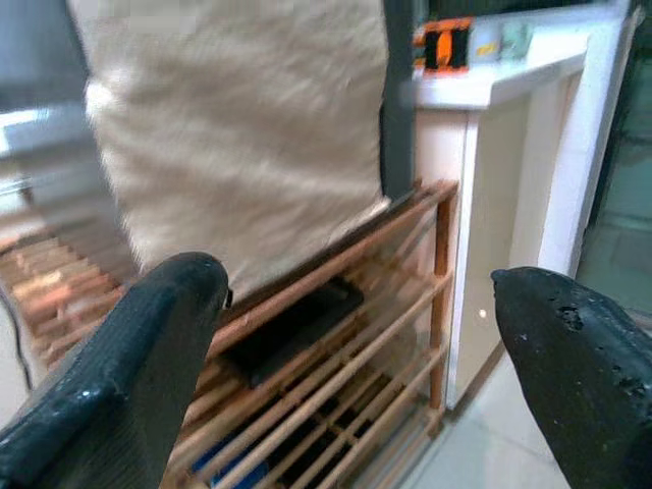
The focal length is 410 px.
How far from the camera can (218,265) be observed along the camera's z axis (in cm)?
9.9

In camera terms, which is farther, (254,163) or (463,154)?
(463,154)

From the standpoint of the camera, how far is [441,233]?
72.3cm

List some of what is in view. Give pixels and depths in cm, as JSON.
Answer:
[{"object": "towel", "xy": [243, 132], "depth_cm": 35.9}]

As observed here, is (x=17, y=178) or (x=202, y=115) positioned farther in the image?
(x=17, y=178)

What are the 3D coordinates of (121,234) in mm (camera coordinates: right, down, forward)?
(-169, -3, 342)

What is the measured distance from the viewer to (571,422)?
0.073m

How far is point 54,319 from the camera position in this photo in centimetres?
45.0

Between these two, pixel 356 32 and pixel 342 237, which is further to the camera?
pixel 342 237

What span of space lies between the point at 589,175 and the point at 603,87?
0.198 metres

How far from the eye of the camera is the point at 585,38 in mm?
884

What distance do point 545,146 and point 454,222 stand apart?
36.5cm

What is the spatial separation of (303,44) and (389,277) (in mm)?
503

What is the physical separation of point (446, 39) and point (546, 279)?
745mm

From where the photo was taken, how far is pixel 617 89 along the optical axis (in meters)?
0.935

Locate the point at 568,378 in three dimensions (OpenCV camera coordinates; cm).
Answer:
(4.3, 2.5, 7.2)

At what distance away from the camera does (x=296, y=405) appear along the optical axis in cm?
55.8

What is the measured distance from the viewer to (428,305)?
0.737 metres
